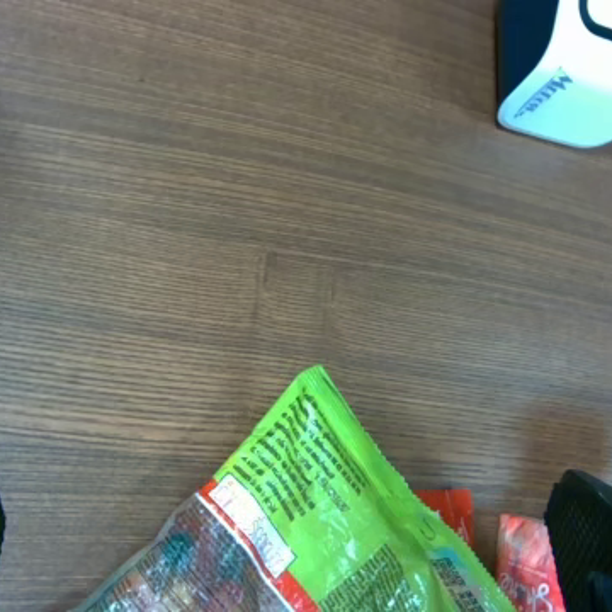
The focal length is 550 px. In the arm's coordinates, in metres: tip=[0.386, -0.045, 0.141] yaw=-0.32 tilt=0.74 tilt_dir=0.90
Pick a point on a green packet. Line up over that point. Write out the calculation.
Green packet: pixel (305, 534)
Going straight down, the gripper lands at: (168, 464)
Error right in the picture ≈ 0.053 m
Error up in the picture ≈ -0.028 m
Picture right, in the arm's axes = (cos(yaw), sin(yaw)) = (cos(-0.32), sin(-0.32)) = (0.949, -0.315)
Picture up, in the arm's axes = (-sin(yaw), cos(yaw)) = (0.315, 0.949)
Move = error right · picture right + error up · picture up = 0.053 · (0.949, -0.315) + (-0.028) · (0.315, 0.949) = (0.041, -0.043) m
Target = tip + move = (0.386, -0.045) + (0.041, -0.043) = (0.427, -0.088) m
Length of the move = √(0.041² + (-0.043)²) = 0.059 m
Lined up before the move (within 0.02 m)? 0.059 ≥ 0.02, so no
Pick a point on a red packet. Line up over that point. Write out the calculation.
Red packet: pixel (449, 500)
Going straight down, the gripper lands at: (168, 464)
Error right in the picture ≈ 0.137 m
Error up in the picture ≈ -0.019 m
Picture right, in the arm's axes = (cos(yaw), sin(yaw)) = (cos(-0.32), sin(-0.32)) = (0.949, -0.315)
Picture up, in the arm's axes = (-sin(yaw), cos(yaw)) = (0.315, 0.949)
Move = error right · picture right + error up · picture up = 0.137 · (0.949, -0.315) + (-0.019) · (0.315, 0.949) = (0.124, -0.061) m
Target = tip + move = (0.386, -0.045) + (0.124, -0.061) = (0.510, -0.106) m
Length of the move = √(0.124² + (-0.061)²) = 0.138 m
Lined up before the move (within 0.02 m)? 0.138 ≥ 0.02, so no
